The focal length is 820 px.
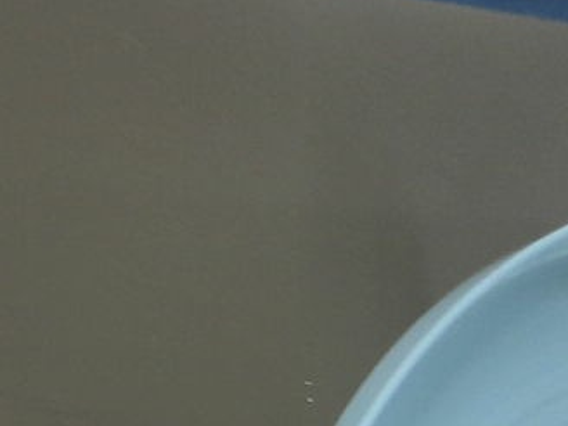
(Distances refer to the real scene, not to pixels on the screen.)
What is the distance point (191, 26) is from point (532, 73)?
0.133m

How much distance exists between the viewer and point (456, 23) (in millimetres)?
313

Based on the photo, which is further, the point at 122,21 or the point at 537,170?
the point at 537,170

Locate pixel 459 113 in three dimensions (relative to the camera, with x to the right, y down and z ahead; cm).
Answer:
(6.4, -3.6, 31.2)

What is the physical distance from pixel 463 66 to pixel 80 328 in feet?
0.554

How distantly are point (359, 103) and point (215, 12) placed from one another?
60mm

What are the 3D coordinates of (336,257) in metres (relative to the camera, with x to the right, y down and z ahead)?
(0.018, 0.016, 0.292)

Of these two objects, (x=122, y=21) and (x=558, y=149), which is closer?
(x=122, y=21)

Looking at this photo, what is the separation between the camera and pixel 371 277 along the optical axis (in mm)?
296

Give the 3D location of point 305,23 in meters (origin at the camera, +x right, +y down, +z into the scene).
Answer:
(0.007, -0.066, 0.292)

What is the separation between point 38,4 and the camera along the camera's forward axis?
26.1 cm

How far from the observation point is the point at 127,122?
268mm

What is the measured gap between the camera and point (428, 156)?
0.306 m

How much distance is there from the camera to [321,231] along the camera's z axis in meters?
0.290

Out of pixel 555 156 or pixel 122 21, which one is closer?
pixel 122 21

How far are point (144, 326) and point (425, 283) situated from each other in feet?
0.345

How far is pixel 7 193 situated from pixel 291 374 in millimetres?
114

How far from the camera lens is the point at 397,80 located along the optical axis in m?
0.304

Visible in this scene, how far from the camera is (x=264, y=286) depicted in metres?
0.281

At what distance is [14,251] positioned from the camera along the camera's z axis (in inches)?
9.94

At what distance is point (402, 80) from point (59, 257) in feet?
0.453
